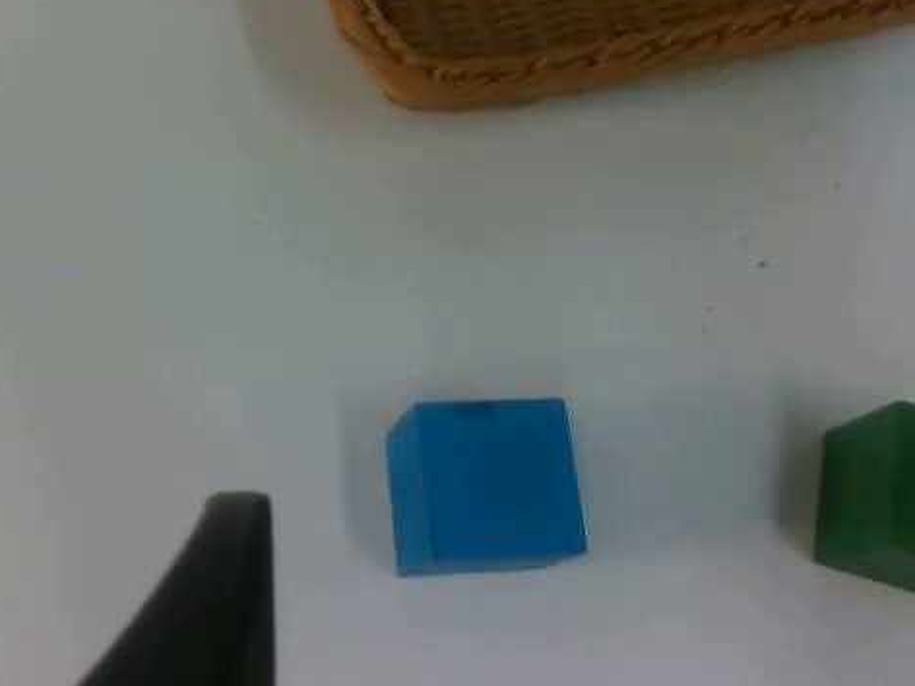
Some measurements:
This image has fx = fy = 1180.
Prompt: Which side of the image centre is crowded by the green cube at (869, 477), right or left?
[1] left
[2] right
Response: 2

Prompt: Which side of the blue cube at (481, 471), left or right from the camera's view, can a gripper come in from sideways with no risk of bumping the green cube at (869, 477)?
[1] right
[2] left
Response: 2

